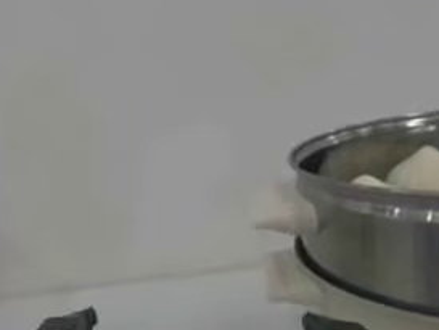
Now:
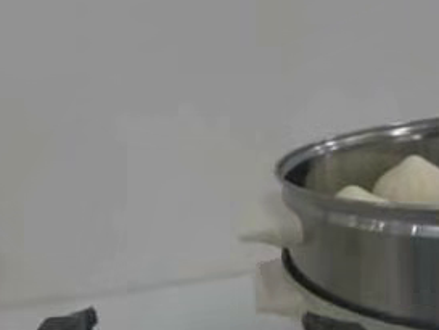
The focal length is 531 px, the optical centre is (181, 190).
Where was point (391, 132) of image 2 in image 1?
[406, 123]
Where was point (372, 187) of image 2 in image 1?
[385, 177]
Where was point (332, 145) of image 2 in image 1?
[346, 135]
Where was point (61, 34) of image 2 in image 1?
[73, 24]
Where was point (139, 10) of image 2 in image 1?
[151, 0]
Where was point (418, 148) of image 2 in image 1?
[433, 139]
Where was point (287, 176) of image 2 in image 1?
[301, 164]
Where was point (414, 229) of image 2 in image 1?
[429, 215]
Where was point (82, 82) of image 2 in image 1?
[94, 72]
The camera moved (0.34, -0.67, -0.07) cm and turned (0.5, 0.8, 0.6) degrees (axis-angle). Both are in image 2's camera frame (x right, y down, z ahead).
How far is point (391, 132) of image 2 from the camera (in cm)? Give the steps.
In image 1: (406, 123)
Lens distortion: small
Without the rotation = (406, 123) rotated by (-0.5, -0.8, -0.6) degrees = (396, 126)
Shift in y = 126 − 132 = -6 px, too small to triangulate
Estimated depth ≈ 49.9 cm
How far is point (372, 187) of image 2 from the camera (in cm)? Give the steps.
In image 1: (385, 177)
Lens distortion: small
Without the rotation = (385, 177) rotated by (-0.5, -0.8, -0.6) degrees = (376, 180)
Shift in y = 180 − 187 = -7 px, too small to triangulate
Estimated depth ≈ 49.6 cm
